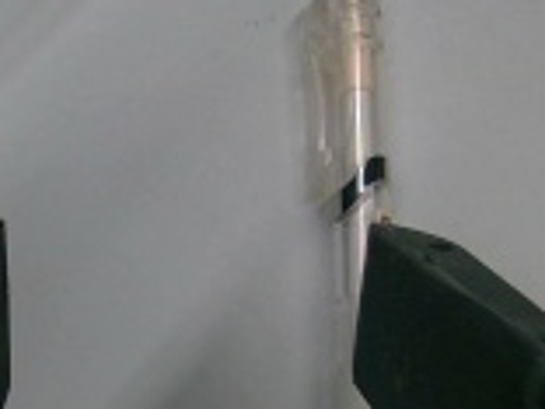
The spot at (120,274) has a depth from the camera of 152 mm.
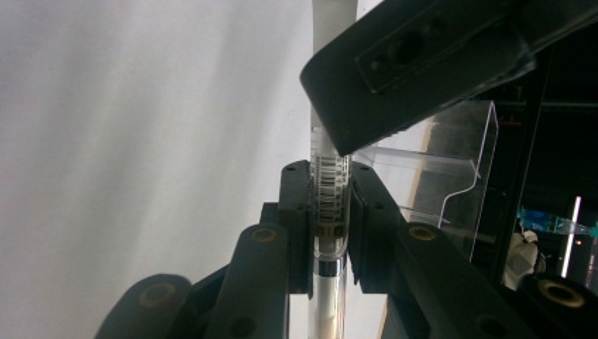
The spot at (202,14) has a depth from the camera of 141 mm.
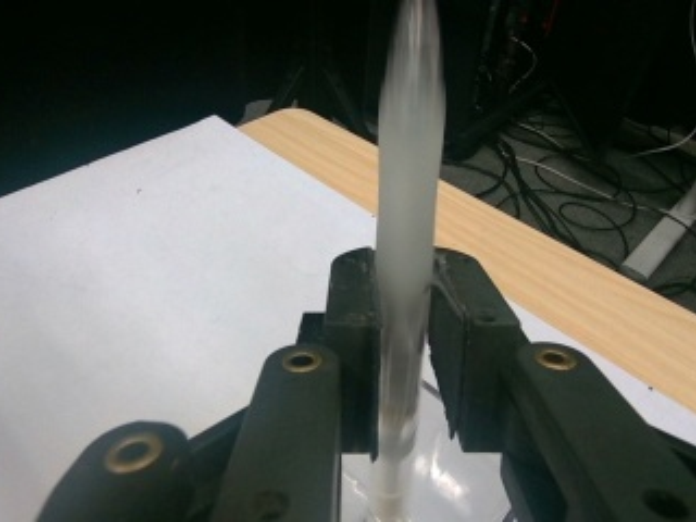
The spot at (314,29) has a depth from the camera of 1263 mm.
